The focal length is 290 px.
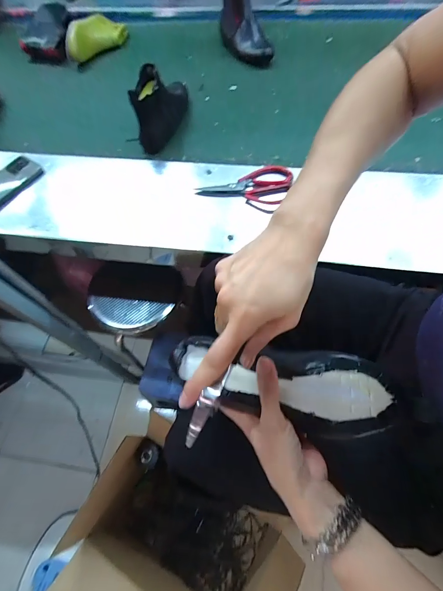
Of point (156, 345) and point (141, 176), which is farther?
point (156, 345)

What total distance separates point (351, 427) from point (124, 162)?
0.671 meters

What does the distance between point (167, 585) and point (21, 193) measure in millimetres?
1084

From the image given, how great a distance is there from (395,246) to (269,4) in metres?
0.923

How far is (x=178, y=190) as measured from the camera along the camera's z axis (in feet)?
2.173

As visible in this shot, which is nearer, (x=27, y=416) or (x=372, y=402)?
(x=372, y=402)

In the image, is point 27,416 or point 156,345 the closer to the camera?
point 156,345

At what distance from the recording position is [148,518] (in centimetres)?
93.2

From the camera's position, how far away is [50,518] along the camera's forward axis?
0.979 metres

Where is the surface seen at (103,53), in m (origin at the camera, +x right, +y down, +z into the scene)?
(-0.387, -0.793, 0.937)

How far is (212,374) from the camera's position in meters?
0.216

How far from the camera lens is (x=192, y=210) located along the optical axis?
0.613 m

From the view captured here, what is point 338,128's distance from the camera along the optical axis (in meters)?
0.253

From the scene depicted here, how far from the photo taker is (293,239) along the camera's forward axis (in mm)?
223

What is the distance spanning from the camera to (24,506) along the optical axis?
1.019m

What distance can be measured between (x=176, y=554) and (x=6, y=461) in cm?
73.4

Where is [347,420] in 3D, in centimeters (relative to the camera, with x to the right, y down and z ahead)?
(12.2, 12.2, 27.8)

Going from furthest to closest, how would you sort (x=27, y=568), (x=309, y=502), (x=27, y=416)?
(x=27, y=416) → (x=27, y=568) → (x=309, y=502)

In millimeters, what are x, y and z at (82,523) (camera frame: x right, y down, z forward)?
(-356, 587, 737)

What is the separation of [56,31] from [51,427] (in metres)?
1.367

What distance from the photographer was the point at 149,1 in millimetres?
968

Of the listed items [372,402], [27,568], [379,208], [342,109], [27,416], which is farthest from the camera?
[27,416]

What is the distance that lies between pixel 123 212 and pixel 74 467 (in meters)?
0.939
